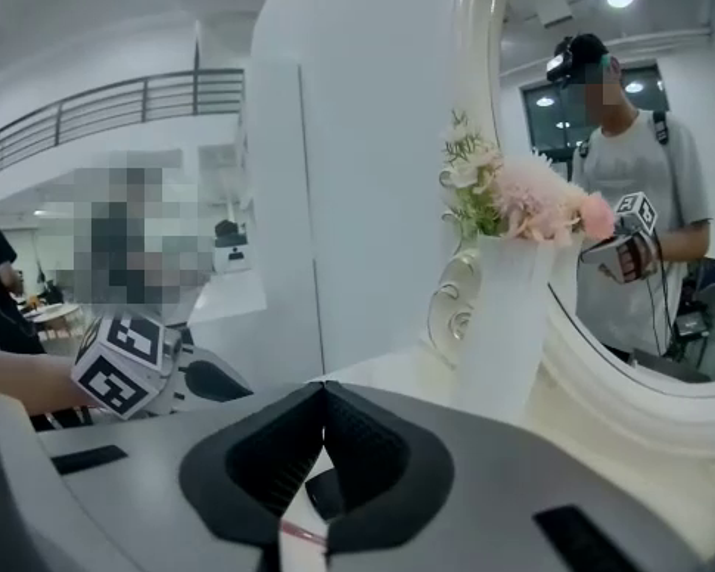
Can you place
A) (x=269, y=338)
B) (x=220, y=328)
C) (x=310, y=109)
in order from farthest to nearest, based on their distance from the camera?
1. (x=269, y=338)
2. (x=220, y=328)
3. (x=310, y=109)

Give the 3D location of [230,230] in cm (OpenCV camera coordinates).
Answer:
(-151.9, -66.7, 237.0)

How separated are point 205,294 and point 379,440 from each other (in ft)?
4.712

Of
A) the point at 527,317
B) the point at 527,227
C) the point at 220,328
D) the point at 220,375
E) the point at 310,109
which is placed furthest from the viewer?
the point at 220,328

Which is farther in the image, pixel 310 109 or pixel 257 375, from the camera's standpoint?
pixel 257 375

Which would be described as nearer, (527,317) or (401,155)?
(527,317)

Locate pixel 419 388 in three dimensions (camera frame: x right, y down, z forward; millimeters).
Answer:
(101, 162, 341)

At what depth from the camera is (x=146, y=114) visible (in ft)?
5.370

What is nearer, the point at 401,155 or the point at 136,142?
the point at 401,155

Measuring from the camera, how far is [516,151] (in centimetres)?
23.3

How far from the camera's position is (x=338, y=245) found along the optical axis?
749mm

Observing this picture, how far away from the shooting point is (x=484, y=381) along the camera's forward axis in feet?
0.709

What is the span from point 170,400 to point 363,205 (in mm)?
566

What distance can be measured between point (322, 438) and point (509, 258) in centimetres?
19.4

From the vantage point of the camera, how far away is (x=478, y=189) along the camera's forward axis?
0.549 ft

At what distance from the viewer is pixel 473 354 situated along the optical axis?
0.741 ft

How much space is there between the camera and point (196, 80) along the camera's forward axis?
1809 millimetres

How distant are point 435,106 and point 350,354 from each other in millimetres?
768

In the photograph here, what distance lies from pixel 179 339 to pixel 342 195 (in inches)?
23.56

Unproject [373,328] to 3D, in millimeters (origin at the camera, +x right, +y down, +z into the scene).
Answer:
(47, 120, 641)

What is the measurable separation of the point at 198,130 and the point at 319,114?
2.716 metres

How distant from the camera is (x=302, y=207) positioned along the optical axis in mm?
905

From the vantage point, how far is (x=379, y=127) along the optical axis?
44.7 cm
